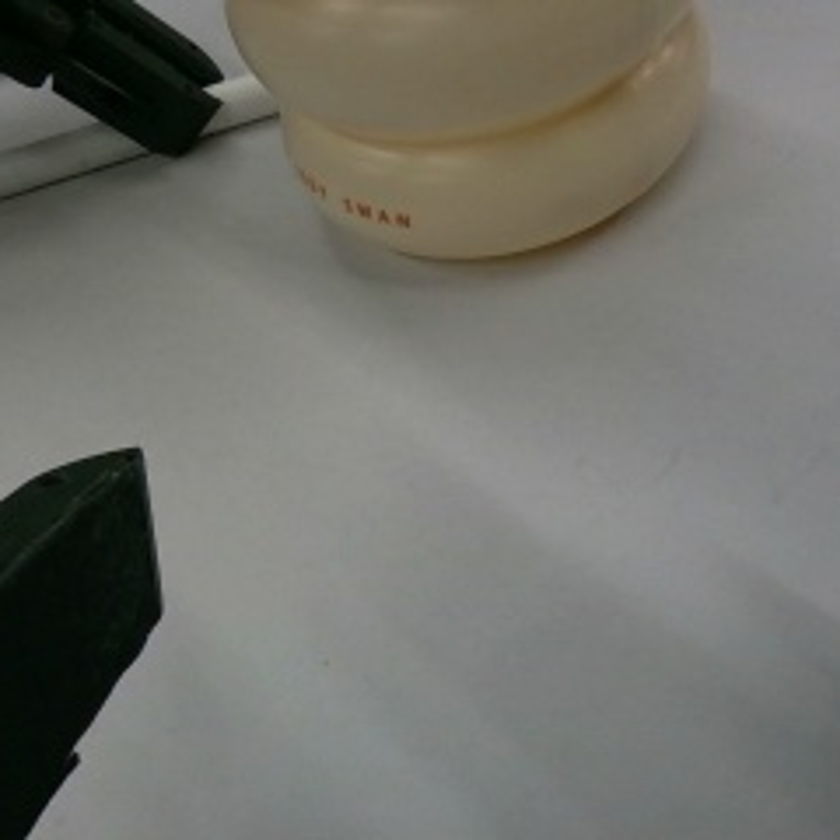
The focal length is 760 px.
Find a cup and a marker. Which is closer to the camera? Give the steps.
Cup: at (484, 120), depth ≈ 14.1 cm
Marker: at (89, 155), depth ≈ 23.4 cm
Compare the depths: 14.1 < 23.4
Closer: cup
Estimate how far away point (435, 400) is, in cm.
15.9
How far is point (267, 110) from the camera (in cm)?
23.4
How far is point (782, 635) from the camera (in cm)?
11.9
